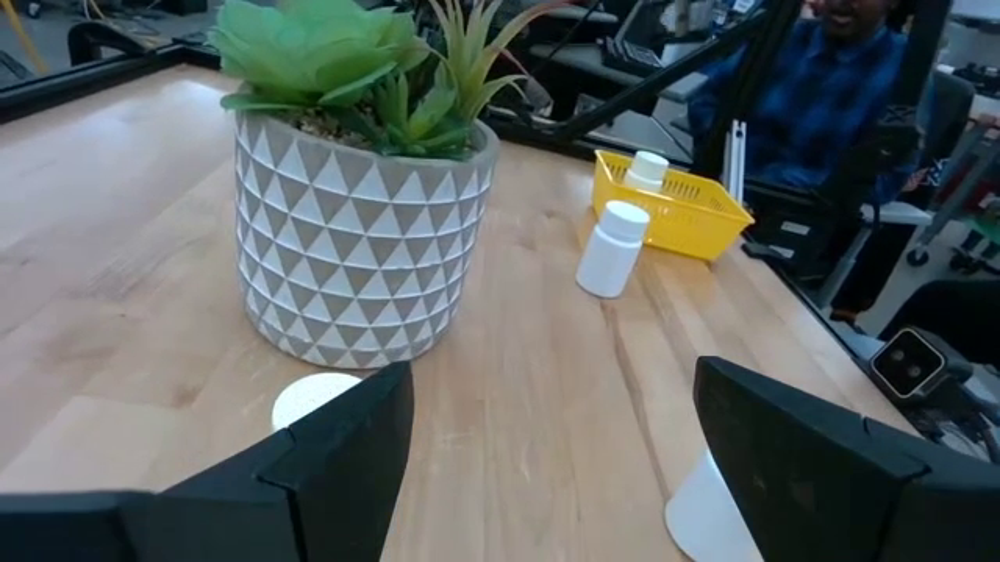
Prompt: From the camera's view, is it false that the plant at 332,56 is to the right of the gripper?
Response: yes

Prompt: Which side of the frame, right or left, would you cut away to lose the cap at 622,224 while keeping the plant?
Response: right

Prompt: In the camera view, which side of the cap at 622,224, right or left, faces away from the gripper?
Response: right

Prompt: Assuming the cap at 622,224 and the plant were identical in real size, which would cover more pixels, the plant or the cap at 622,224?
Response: the plant

